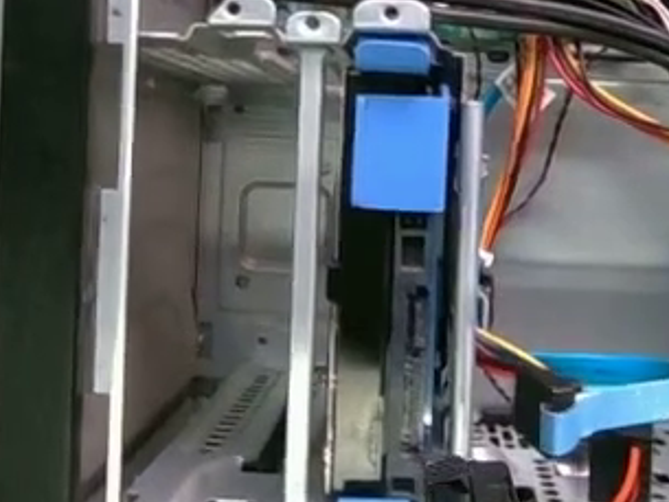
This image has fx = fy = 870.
Q1. Relative to the camera, is the spot at pixel 525,226 farther off than the disk seen at 402,165?
A1. yes

Q2. How far is the spot at pixel 174,242 from where the picture was taken (millimeters)? No need to be exact.
A2. 321 millimeters

Q3. what depth is the spot at pixel 66,154 at
In millimeters, please. No need to be exact.
A3. 186 millimeters

